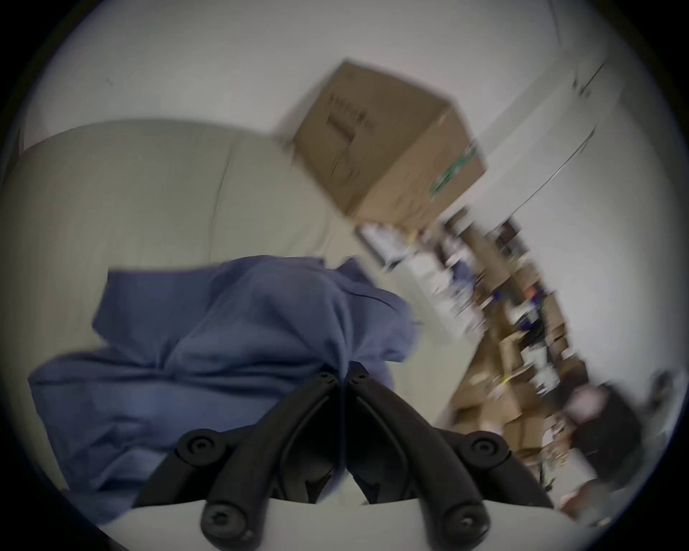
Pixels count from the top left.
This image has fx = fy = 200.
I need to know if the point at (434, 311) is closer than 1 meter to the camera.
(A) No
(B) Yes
B
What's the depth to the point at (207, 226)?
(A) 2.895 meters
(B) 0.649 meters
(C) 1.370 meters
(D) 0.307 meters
D
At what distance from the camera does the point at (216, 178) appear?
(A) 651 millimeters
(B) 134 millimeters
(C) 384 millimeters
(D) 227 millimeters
C
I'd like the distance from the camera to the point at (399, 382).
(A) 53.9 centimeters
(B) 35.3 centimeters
B
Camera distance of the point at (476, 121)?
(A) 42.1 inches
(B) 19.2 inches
A
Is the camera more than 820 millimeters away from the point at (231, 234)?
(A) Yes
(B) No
B
